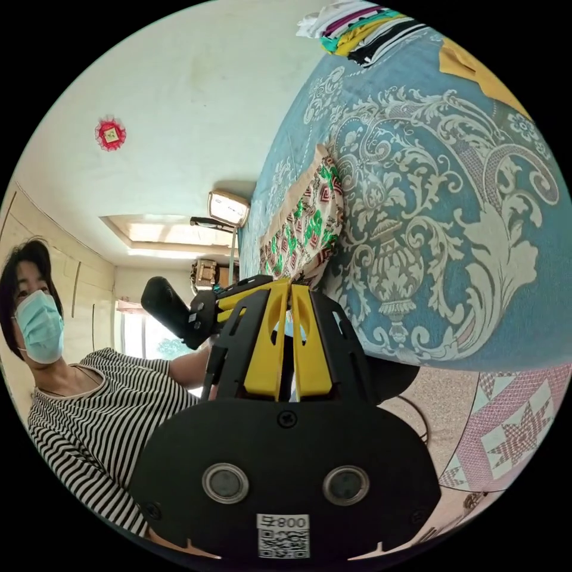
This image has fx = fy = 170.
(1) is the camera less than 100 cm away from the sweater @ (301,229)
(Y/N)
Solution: Y.
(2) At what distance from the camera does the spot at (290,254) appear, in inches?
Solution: Estimated at 21.9 in.
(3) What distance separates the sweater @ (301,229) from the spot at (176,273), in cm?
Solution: Roughly 462.3 cm in a straight line.
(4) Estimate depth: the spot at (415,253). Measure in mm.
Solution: Looks like 170 mm.
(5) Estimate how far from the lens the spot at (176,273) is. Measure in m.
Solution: It's 3.927 m away.
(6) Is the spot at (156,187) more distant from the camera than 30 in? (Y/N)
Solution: Y.
